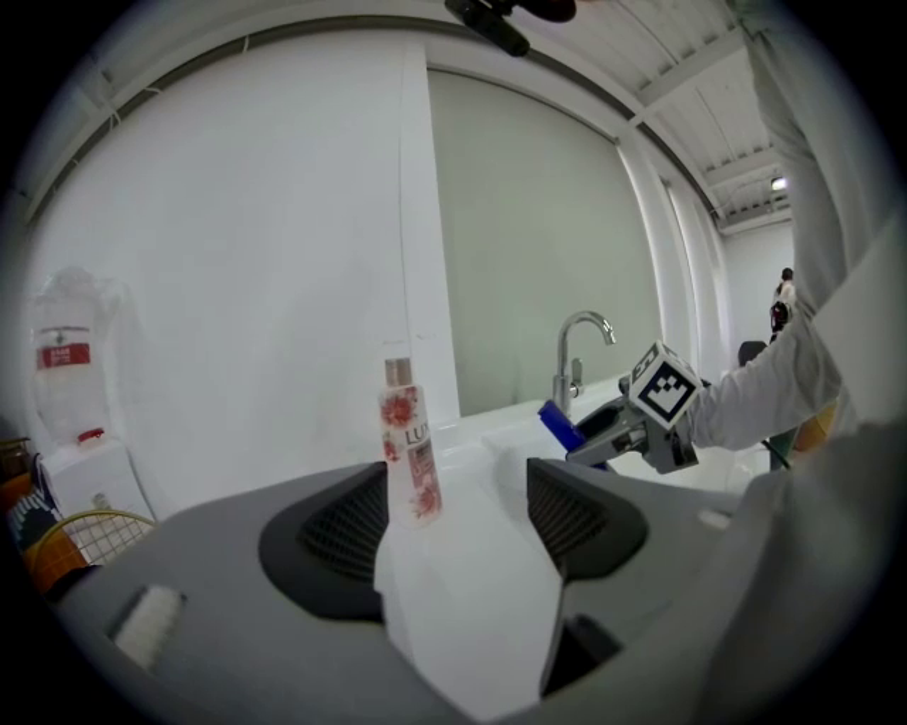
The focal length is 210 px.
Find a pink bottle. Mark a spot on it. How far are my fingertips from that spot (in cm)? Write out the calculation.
Where the fingertips would meet: pixel (471, 456), depth ≈ 11.0 cm
Pink bottle: pixel (408, 446), depth ≈ 22.4 cm
Ahead = object depth − fingertip depth = 22.4 − 11.0 = 11.4 cm
Right of the fingertips ≈ -6.1 cm
Down from the fingertips ≈ 4.5 cm
Straight-line distance = √(ahead² + right² + down²) = √(11.4² + (-6.1)² + 4.5²) = 13.7 cm
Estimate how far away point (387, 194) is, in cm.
41.5
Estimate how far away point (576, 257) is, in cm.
77.1
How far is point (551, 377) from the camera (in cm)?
72.6
